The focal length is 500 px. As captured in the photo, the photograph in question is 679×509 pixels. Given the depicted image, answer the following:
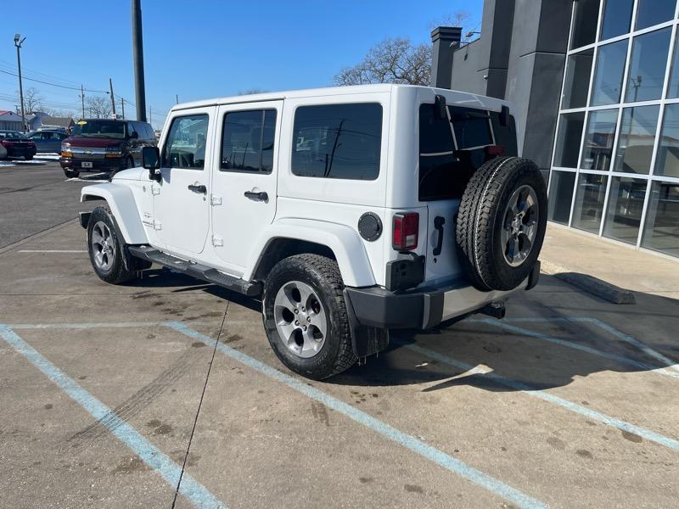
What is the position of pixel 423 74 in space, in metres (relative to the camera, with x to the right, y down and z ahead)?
(7.02, -15.15, 41.97)

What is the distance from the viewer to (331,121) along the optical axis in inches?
136

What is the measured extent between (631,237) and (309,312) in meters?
7.80

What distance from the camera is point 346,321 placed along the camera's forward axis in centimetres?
330

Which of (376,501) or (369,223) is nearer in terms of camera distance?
(376,501)

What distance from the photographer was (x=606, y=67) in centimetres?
1007

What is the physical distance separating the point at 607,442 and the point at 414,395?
1211mm

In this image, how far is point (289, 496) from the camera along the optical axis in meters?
2.48

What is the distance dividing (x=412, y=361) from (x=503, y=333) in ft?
3.89

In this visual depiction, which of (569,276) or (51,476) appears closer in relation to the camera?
(51,476)

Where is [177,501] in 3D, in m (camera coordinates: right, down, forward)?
(-0.79, 1.21, 2.44)

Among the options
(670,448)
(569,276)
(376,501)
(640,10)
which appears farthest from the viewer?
(640,10)

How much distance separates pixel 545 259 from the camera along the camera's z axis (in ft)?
24.7

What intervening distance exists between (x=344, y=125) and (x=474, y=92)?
38.9ft

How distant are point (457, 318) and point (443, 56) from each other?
51.6 ft

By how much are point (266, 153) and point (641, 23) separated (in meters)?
8.68

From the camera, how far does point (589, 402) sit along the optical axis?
138 inches

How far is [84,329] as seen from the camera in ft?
14.9

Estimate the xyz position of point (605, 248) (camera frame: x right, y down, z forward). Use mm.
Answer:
(4660, -97, 8750)

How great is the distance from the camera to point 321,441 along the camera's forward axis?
294 cm

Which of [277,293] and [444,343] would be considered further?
[444,343]

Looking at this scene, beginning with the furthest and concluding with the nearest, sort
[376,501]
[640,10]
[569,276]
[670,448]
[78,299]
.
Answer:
[640,10], [569,276], [78,299], [670,448], [376,501]

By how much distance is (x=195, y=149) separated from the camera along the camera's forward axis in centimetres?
462
